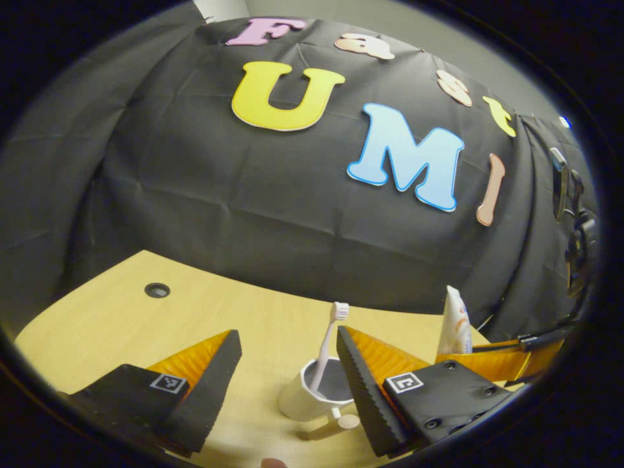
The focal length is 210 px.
[INFO] the wooden desktop @ column 129, row 337 camera range: 0.200 m
[INFO] the spot at column 252, row 334 camera distance: 0.350 m
[INFO] Euclidean the wooden desktop @ column 129, row 337–the spot at column 181, row 332: 0.103 m
[INFO] the spot at column 245, row 233 depth estimate: 0.605 m
[INFO] distance camera to the spot at column 257, row 247: 0.618 m
[INFO] the spot at column 450, row 223 camera distance: 0.654 m
[INFO] the spot at column 143, row 179 z-depth: 0.501 m
[INFO] depth of the spot at column 214, row 181: 0.557 m
